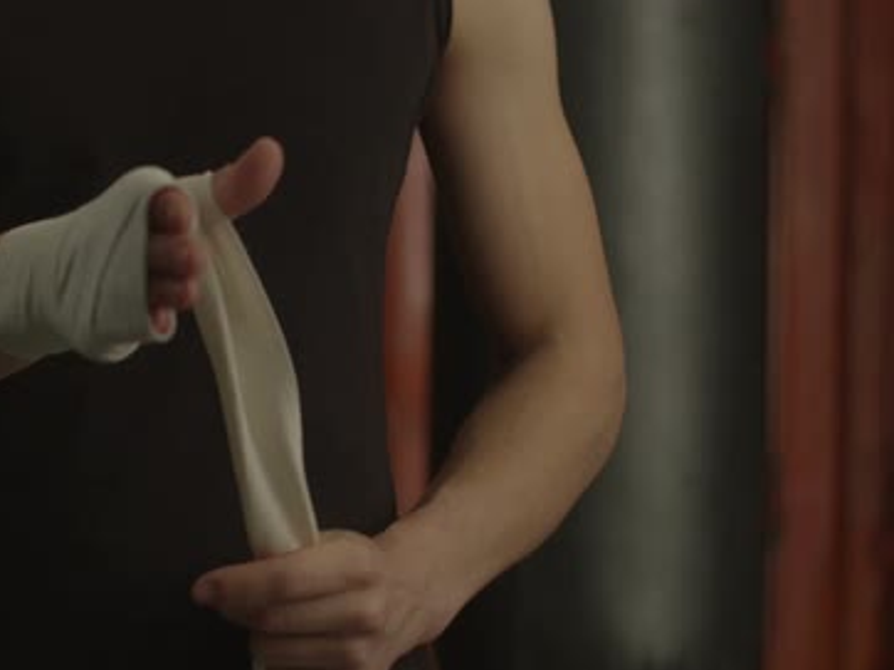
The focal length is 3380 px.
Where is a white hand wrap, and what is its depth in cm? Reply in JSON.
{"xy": [77, 278], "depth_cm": 183.2}
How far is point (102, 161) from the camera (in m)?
2.09
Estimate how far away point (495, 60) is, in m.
2.29
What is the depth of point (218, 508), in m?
2.09
